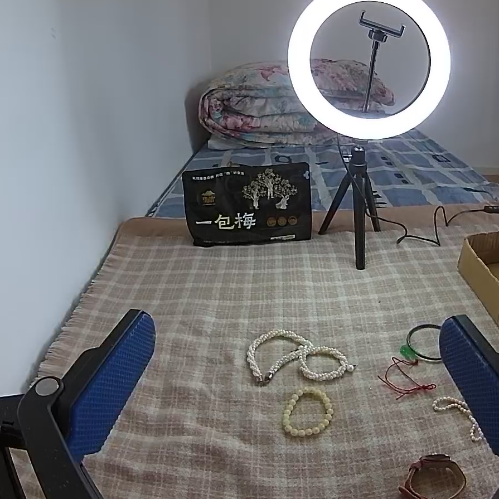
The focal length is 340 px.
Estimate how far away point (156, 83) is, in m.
0.89
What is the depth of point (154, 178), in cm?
89.7
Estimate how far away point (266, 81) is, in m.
1.18
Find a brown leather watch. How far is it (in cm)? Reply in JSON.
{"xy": [433, 478], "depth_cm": 24.4}
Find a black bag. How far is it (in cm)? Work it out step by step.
Location: (249, 205)
Endpoints: (184, 208), (310, 199)
Size in the image = √((310 - 184)² + (208 - 199)²) = 126 px
True size ≈ 23.7 cm
Depth = focal length · true size / size in the image = 340 · 23.7 / 126 = 64.0 cm
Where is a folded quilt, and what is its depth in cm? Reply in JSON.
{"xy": [260, 105], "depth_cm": 122.8}
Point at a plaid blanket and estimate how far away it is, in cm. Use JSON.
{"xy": [192, 289], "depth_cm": 52.6}
